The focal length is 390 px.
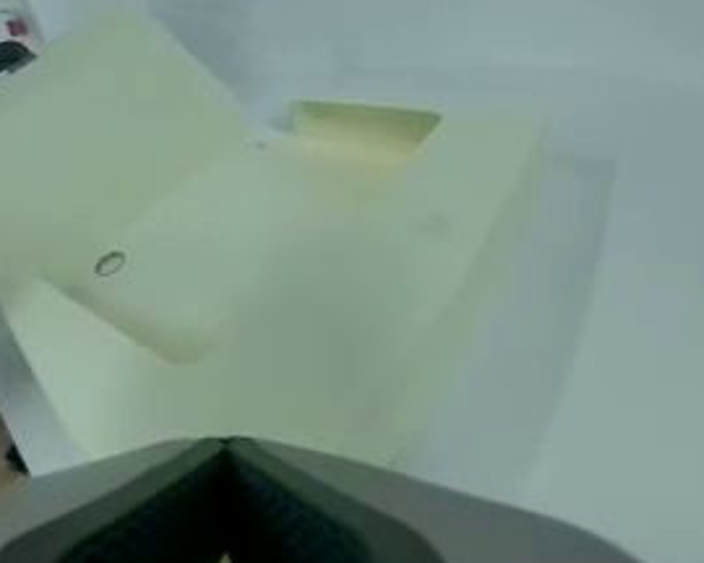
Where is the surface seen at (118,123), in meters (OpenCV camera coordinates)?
(-0.232, -0.163, 0.334)

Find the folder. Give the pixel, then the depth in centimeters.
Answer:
[186, 207], 34.0 centimeters

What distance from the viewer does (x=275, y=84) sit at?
64.2cm

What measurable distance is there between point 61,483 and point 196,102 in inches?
16.32

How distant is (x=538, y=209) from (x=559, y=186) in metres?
0.04

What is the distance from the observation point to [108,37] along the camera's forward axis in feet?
1.07

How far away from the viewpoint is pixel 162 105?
361mm

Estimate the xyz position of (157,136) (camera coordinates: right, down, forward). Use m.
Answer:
(-0.197, -0.153, 0.357)

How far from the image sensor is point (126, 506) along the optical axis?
65mm

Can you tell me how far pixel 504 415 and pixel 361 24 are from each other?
1.758 feet

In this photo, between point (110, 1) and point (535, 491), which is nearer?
point (535, 491)

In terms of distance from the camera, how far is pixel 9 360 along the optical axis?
0.736 feet

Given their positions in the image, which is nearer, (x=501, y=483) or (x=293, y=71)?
(x=501, y=483)

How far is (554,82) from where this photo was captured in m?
0.41

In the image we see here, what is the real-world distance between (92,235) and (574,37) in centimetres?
56.6

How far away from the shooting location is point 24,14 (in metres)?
0.84

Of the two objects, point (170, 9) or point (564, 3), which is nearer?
point (564, 3)

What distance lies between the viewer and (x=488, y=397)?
185 mm
